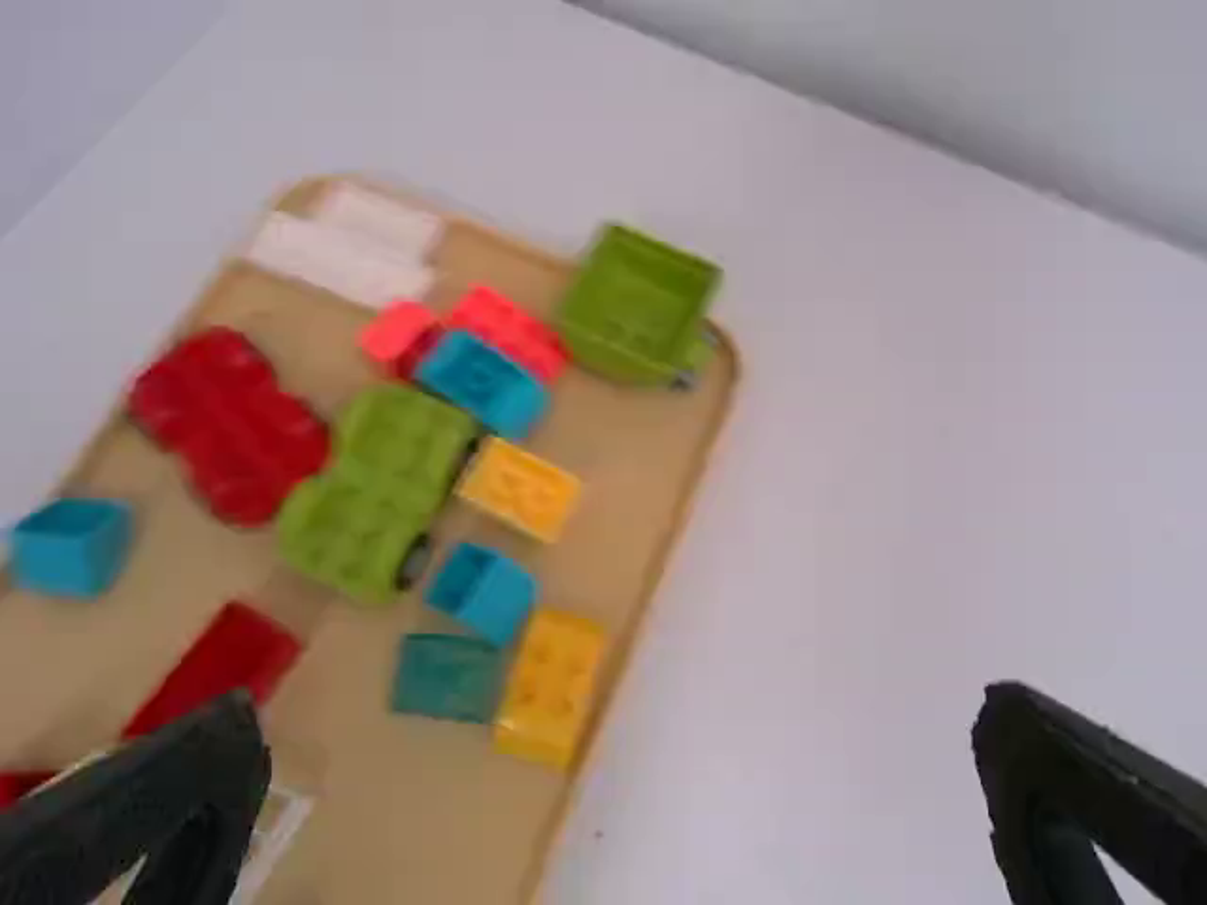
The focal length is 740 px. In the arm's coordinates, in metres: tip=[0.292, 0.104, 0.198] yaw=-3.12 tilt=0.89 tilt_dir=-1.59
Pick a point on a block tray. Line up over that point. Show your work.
Block tray: pixel (442, 811)
Where the gripper would land: (591, 778)
Gap right in the picture ≈ -0.060 m
Gap up in the picture ≈ -0.013 m
Picture right, in the arm's axes = (cos(yaw), sin(yaw)) = (cos(-3.12), sin(-3.12)) = (-1.000, -0.022)
Picture up, in the arm's axes = (-sin(yaw), cos(yaw)) = (0.022, -1.000)
Move = gap right × picture right + gap up × picture up = -0.060 × (-1.000, -0.022) + (-0.013) × (0.022, -1.000) = (0.060, 0.014) m
Target = tip + move = (0.292, 0.104) + (0.060, 0.014) = (0.352, 0.118) m
Distance to move = √(0.060² + 0.014²) = 0.062 m
Lined up to begin with (within 0.02 m)? 0.062 ≥ 0.02, so no
